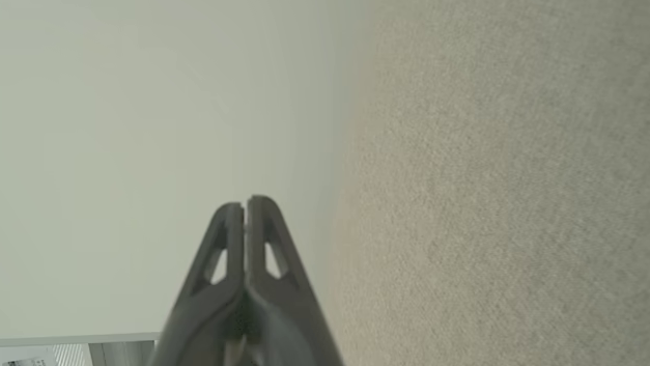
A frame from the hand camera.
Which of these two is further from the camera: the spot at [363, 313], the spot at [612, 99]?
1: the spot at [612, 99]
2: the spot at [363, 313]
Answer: 2: the spot at [363, 313]
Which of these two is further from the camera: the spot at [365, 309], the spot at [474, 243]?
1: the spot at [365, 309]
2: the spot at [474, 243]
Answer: 1: the spot at [365, 309]
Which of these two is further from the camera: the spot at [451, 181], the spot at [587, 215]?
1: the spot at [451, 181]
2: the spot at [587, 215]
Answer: 1: the spot at [451, 181]
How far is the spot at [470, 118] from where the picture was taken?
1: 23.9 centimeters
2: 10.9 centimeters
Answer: 1: 23.9 centimeters
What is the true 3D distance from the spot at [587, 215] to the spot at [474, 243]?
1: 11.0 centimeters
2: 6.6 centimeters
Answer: 2: 6.6 centimeters
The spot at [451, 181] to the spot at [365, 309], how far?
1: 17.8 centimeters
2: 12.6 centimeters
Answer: 1: 17.8 centimeters
